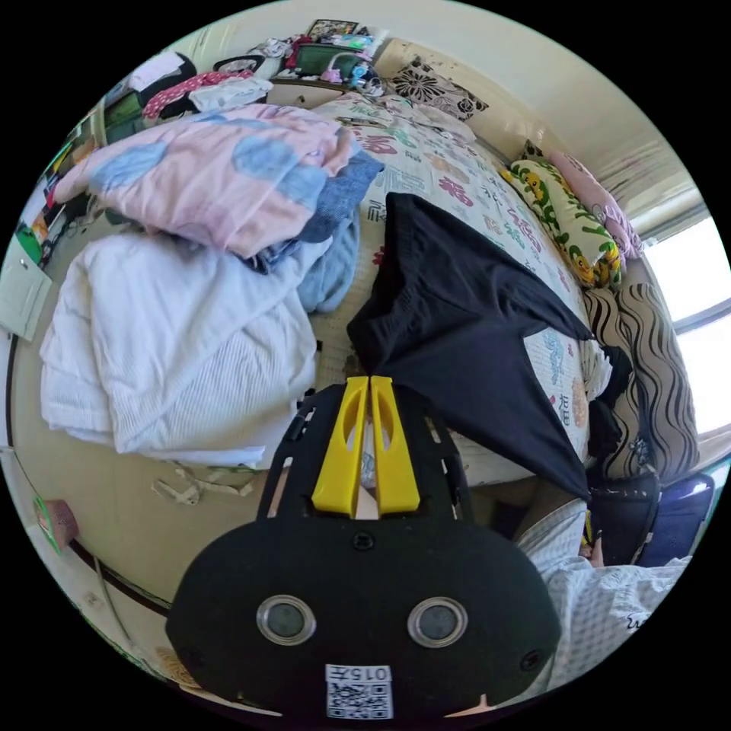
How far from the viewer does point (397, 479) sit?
0.068 m

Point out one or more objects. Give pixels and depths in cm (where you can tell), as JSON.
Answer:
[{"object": "black pants", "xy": [457, 327]}, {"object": "patterned bed", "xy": [457, 190], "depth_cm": 44.2}]

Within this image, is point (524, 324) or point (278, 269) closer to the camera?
point (278, 269)

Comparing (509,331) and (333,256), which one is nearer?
(333,256)

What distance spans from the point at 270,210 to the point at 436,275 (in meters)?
0.287

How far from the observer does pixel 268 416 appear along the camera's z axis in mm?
137

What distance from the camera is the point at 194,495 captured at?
478 mm

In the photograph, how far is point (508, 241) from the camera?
0.464m

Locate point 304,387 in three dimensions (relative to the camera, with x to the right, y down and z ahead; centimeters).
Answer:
(-5.3, 1.2, 17.1)

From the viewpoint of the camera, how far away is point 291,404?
6.12 inches

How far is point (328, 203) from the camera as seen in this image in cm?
12.7

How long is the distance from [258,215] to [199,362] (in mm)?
91

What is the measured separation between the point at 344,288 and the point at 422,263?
160 mm

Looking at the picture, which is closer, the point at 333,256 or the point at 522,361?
the point at 333,256

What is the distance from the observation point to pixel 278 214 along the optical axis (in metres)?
0.097

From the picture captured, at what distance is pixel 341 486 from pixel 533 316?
55.3cm

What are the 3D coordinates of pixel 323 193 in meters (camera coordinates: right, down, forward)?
(-0.036, -0.140, 0.128)

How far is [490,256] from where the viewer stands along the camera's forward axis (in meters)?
0.380
